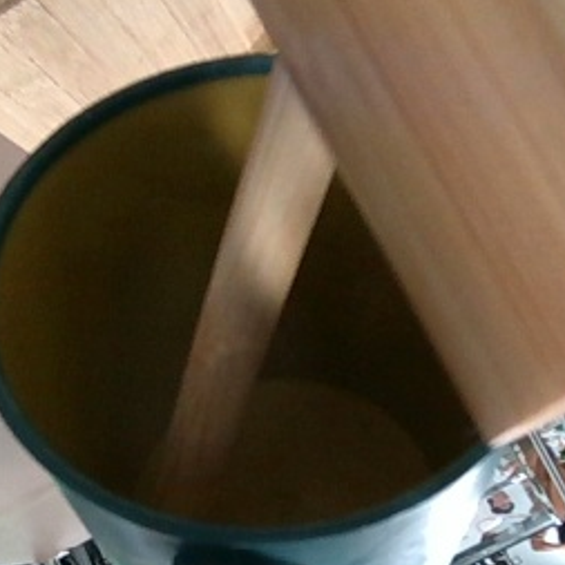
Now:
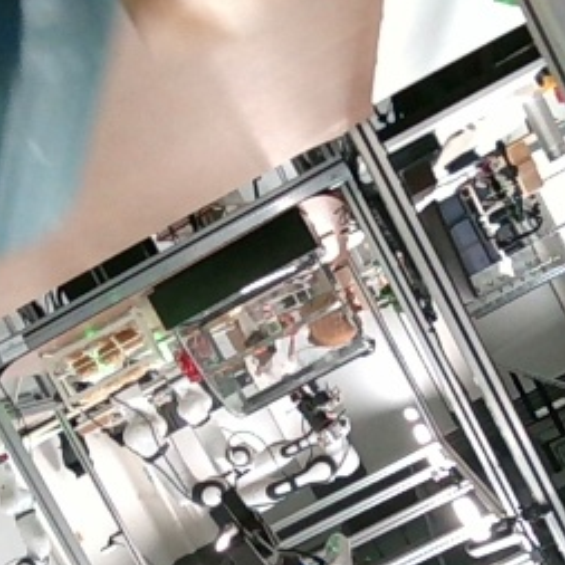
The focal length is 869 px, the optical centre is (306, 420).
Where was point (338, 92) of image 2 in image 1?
hidden
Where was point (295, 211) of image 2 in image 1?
hidden
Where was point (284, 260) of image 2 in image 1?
hidden
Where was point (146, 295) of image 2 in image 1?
hidden
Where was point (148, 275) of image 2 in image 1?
hidden
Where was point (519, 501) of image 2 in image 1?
out of view
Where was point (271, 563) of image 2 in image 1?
out of view
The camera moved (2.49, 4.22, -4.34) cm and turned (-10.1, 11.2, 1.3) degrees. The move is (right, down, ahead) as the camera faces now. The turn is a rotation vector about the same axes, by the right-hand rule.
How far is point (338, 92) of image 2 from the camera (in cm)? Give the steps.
In image 1: hidden, so can't triangulate
Depth by eye ~ 142.0 cm
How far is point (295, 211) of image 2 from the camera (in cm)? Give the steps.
In image 1: hidden, so can't triangulate
Depth by eye ~ 237.9 cm
